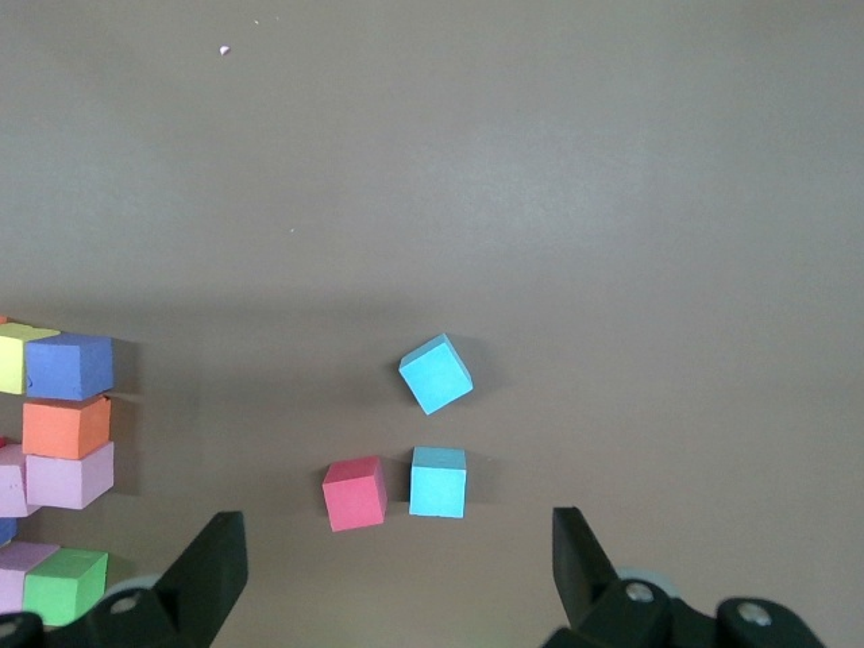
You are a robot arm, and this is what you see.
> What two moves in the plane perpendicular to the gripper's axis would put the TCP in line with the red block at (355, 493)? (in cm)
left by 7.4 cm, down by 17.6 cm
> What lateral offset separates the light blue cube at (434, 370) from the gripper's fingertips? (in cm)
right by 1.3 cm
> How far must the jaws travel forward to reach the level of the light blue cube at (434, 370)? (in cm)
around 39.7 cm
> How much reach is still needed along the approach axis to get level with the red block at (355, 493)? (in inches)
around 15.9 in
